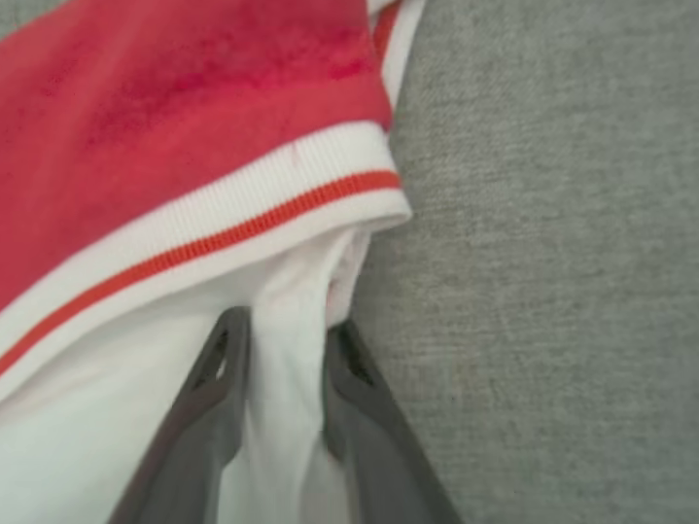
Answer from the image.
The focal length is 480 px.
depth of point (x=53, y=246): 9 cm.
point (x=127, y=79) depth value: 8 cm.
depth of point (x=389, y=27): 10 cm.
distance camera to point (x=453, y=227): 10 cm.
point (x=40, y=459) z-depth: 9 cm.
true distance point (x=453, y=227) to point (x=40, y=500): 10 cm.
depth of point (x=102, y=135): 9 cm.
